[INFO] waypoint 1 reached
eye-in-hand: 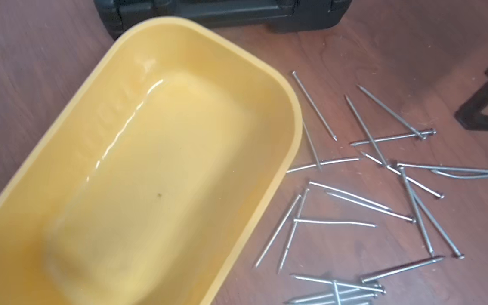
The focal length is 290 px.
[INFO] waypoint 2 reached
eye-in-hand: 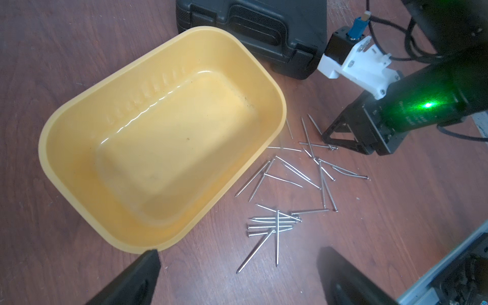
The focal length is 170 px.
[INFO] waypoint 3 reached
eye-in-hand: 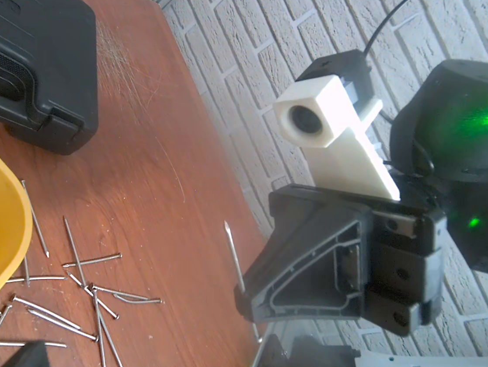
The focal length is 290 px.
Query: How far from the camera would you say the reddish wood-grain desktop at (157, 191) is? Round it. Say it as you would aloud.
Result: Forty-three centimetres
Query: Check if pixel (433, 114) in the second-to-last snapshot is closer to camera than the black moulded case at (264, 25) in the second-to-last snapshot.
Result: Yes
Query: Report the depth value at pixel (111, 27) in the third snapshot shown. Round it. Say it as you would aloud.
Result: Forty-seven centimetres
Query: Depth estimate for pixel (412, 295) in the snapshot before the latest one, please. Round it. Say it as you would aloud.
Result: Twenty-eight centimetres
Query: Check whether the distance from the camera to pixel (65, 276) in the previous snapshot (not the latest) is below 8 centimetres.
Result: No
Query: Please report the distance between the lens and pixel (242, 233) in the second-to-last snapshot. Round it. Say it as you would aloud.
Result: Twenty-four centimetres
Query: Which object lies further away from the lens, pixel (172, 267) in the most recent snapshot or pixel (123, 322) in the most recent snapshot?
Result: Pixel (172, 267) in the most recent snapshot
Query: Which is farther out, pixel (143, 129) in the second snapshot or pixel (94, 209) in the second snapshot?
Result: Pixel (143, 129) in the second snapshot
